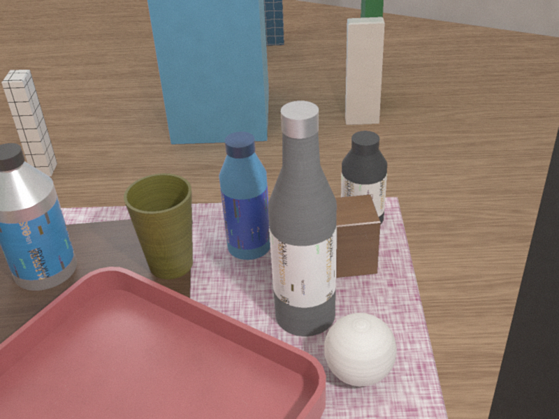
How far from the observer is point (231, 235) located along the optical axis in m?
0.730

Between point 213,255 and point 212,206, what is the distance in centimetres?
9.0

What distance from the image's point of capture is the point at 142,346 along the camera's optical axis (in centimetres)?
64.8

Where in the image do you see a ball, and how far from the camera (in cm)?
(360,349), 56.6 cm

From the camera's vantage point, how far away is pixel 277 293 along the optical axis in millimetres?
637

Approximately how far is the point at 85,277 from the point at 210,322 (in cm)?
14.1

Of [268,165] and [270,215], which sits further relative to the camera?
[268,165]

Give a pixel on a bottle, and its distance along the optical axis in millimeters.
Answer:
(365, 170), 728 millimeters

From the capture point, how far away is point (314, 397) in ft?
1.838

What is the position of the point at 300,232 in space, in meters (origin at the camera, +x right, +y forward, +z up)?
(0.018, 0.574, -0.020)

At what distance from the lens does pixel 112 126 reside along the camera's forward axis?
241.9 centimetres

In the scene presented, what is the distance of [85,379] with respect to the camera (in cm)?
61.9

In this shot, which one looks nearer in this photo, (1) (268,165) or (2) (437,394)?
(2) (437,394)

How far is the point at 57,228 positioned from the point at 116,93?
2.014m

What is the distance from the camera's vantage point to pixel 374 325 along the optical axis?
0.579m

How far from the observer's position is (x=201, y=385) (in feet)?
1.998

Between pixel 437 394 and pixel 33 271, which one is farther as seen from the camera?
pixel 33 271

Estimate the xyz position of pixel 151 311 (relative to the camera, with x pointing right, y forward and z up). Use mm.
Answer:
(-128, 683, -103)

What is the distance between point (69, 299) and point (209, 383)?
172mm
